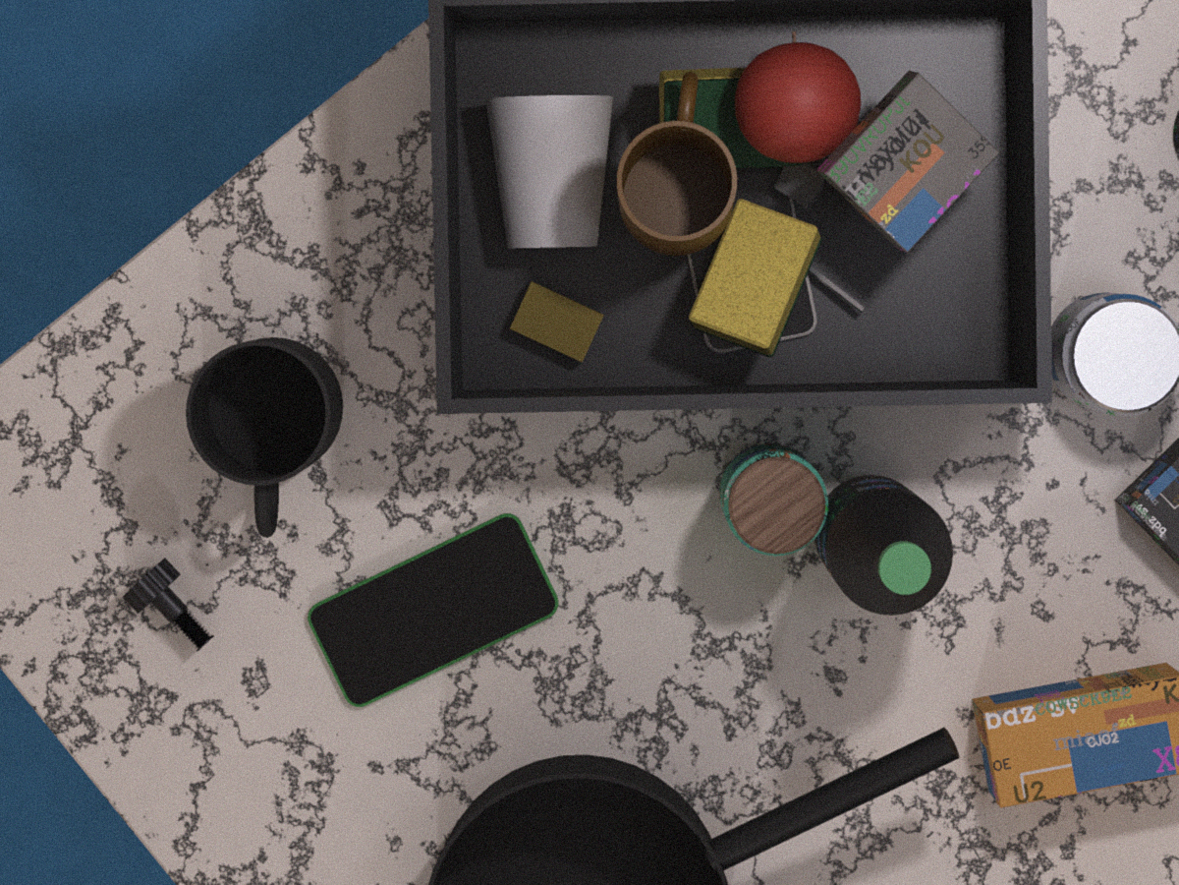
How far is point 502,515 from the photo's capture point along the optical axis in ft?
8.185

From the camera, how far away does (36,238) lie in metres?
3.186

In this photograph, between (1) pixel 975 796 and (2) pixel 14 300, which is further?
(2) pixel 14 300

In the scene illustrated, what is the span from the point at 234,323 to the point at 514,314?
0.186 m

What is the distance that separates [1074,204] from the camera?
8.167ft

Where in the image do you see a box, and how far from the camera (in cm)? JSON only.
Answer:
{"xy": [908, 161], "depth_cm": 233.5}

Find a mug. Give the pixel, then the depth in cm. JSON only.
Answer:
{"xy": [677, 182], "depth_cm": 240.0}

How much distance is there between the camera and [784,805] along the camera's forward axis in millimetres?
2392

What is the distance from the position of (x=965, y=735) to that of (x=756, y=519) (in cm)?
24.9

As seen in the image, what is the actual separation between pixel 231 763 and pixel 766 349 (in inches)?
18.18

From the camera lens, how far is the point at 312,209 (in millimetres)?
2494

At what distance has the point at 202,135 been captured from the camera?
318.0 centimetres

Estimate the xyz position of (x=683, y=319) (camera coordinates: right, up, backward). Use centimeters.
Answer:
(6.2, 8.2, -249.2)

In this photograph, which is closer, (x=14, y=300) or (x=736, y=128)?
(x=736, y=128)

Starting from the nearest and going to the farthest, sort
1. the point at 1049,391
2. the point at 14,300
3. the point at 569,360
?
the point at 1049,391
the point at 569,360
the point at 14,300

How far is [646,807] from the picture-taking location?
2507 millimetres

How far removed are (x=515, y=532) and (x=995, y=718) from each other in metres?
0.339

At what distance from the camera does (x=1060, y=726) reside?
7.965ft

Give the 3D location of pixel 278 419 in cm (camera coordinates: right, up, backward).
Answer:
(-20.6, 1.5, -249.6)
